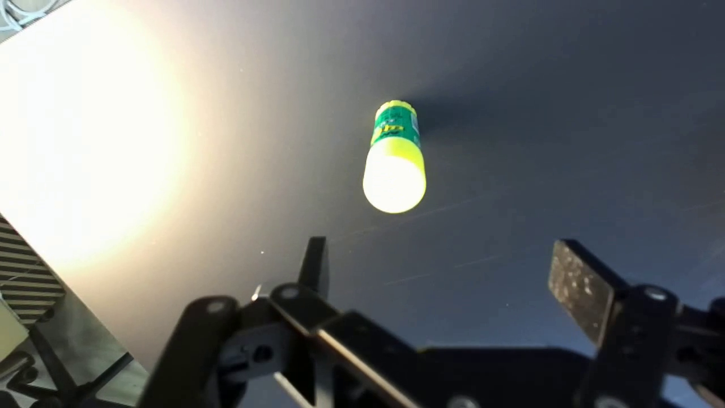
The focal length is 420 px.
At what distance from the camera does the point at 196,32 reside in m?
0.29

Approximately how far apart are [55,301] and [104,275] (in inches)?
51.00

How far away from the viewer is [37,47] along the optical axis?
0.30m

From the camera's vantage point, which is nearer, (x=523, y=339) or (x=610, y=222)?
(x=610, y=222)

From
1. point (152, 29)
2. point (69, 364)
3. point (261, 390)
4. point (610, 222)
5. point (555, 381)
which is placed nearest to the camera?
point (555, 381)

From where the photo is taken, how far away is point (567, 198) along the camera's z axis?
0.32 metres

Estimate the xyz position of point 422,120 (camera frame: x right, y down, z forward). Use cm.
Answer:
(4.2, -6.3, 30.4)

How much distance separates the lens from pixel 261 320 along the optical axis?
11.2 centimetres

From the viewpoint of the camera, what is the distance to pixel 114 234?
37.2 centimetres

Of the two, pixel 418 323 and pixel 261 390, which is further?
pixel 261 390

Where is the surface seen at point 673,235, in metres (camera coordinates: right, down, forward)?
(0.245, 0.023, 0.330)

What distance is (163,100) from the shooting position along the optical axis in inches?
12.21

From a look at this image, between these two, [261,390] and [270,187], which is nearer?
[270,187]

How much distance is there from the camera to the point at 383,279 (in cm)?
37.4

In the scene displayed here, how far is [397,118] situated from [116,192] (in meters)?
0.25

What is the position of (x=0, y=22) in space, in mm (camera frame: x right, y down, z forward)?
(-255, -129, 291)

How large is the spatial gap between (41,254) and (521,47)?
0.45m

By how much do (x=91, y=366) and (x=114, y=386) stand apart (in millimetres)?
119

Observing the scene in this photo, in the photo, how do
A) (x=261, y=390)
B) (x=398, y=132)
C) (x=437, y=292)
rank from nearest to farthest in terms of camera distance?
(x=398, y=132), (x=437, y=292), (x=261, y=390)

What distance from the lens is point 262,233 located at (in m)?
0.36

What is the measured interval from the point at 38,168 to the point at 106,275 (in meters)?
0.11

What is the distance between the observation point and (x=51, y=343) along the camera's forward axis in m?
1.55

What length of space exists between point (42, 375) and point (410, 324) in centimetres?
180.9
